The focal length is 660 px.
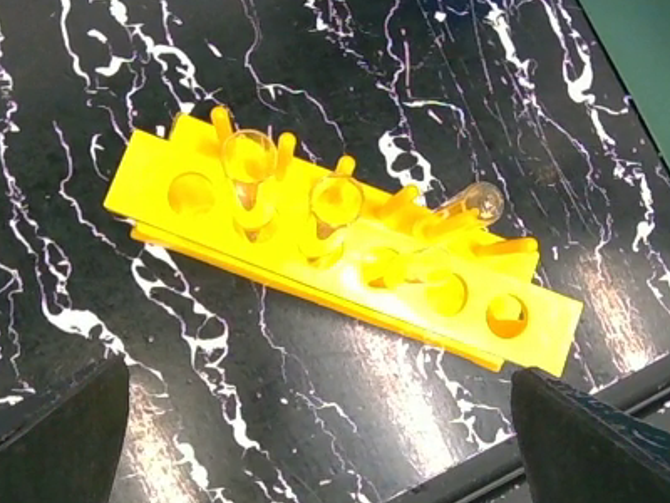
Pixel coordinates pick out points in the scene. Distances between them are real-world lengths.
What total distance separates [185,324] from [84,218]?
0.278 feet

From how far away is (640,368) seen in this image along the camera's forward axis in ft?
1.35

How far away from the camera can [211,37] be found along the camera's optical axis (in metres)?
0.40

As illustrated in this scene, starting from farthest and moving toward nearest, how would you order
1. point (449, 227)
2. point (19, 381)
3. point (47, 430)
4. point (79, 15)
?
point (79, 15) > point (19, 381) > point (449, 227) > point (47, 430)

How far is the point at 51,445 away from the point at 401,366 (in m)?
0.31

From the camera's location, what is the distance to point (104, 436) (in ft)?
0.42

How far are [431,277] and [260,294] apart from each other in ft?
0.39

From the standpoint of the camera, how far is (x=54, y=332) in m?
0.37

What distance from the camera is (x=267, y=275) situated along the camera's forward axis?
376 millimetres

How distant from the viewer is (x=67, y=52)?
0.39 metres

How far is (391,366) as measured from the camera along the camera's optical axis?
1.290 feet

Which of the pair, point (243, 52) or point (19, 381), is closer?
point (19, 381)

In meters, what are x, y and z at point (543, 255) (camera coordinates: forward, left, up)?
(0.413, -0.131, -0.003)

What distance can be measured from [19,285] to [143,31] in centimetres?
16.7

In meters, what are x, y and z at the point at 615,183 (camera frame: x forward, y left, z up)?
(0.424, -0.181, 0.043)

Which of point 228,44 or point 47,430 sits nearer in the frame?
point 47,430

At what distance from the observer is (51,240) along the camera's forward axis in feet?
1.24

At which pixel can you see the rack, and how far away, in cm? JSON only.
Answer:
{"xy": [506, 317], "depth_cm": 31.6}
